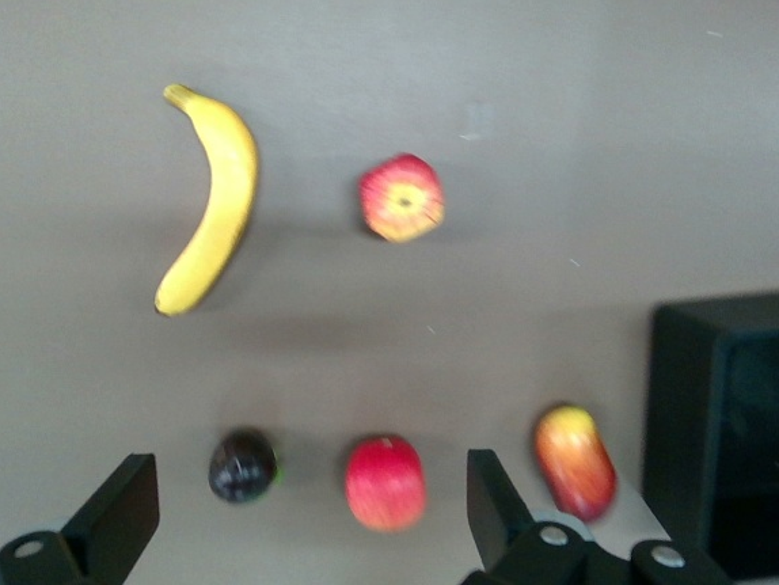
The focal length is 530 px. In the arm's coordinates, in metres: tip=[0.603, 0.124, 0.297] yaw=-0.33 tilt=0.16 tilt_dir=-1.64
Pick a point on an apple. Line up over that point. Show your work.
Apple: pixel (402, 197)
Where the gripper would land: (322, 252)
Gap right in the picture ≈ 0.063 m
Gap up in the picture ≈ 0.053 m
Picture right, in the arm's axes = (cos(yaw), sin(yaw)) = (cos(-0.33), sin(-0.33)) = (0.946, -0.324)
Picture up, in the arm's axes = (-sin(yaw), cos(yaw)) = (0.324, 0.946)
Move = gap right × picture right + gap up × picture up = 0.063 × (0.946, -0.324) + 0.053 × (0.324, 0.946) = (0.077, 0.030) m
Goal = tip + move = (0.603, 0.124) + (0.077, 0.030) = (0.680, 0.154) m
Length of the move = √(0.077² + 0.030²) = 0.083 m
Already lined up (within 0.02 m)? 0.083 ≥ 0.02, so no
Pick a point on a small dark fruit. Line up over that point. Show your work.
Small dark fruit: pixel (244, 464)
Where the gripper would land: (322, 252)
Gap right in the picture ≈ -0.072 m
Gap up in the picture ≈ -0.178 m
Picture right, in the arm's axes = (cos(yaw), sin(yaw)) = (cos(-0.33), sin(-0.33)) = (0.946, -0.324)
Picture up, in the arm's axes = (-sin(yaw), cos(yaw)) = (0.324, 0.946)
Move = gap right × picture right + gap up × picture up = -0.072 × (0.946, -0.324) + (-0.178) × (0.324, 0.946) = (-0.126, -0.145) m
Goal = tip + move = (0.603, 0.124) + (-0.126, -0.145) = (0.477, -0.021) m
Length of the move = √((-0.126)² + (-0.145)²) = 0.192 m
Already lined up (within 0.02 m)? 0.192 ≥ 0.02, so no
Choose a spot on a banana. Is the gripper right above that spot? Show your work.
Banana: pixel (213, 200)
Where the gripper would land: (322, 252)
Gap right in the picture ≈ -0.085 m
Gap up in the picture ≈ 0.051 m
Picture right, in the arm's axes = (cos(yaw), sin(yaw)) = (cos(-0.33), sin(-0.33)) = (0.946, -0.324)
Picture up, in the arm's axes = (-sin(yaw), cos(yaw)) = (0.324, 0.946)
Move = gap right × picture right + gap up × picture up = -0.085 × (0.946, -0.324) + 0.051 × (0.324, 0.946) = (-0.064, 0.076) m
Goal = tip + move = (0.603, 0.124) + (-0.064, 0.076) = (0.539, 0.200) m
Length of the move = √((-0.064)² + 0.076²) = 0.099 m
Lined up (within 0.02 m)? 0.099 ≥ 0.02, so no
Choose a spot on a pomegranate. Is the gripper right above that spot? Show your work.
Pomegranate: pixel (386, 482)
Where the gripper would land: (322, 252)
Gap right in the picture ≈ 0.050 m
Gap up in the picture ≈ -0.193 m
Picture right, in the arm's axes = (cos(yaw), sin(yaw)) = (cos(-0.33), sin(-0.33)) = (0.946, -0.324)
Picture up, in the arm's axes = (-sin(yaw), cos(yaw)) = (0.324, 0.946)
Move = gap right × picture right + gap up × picture up = 0.050 × (0.946, -0.324) + (-0.193) × (0.324, 0.946) = (-0.015, -0.199) m
Goal = tip + move = (0.603, 0.124) + (-0.015, -0.199) = (0.588, -0.075) m
Length of the move = √((-0.015)² + (-0.199)²) = 0.200 m
Lined up (within 0.02 m)? 0.200 ≥ 0.02, so no
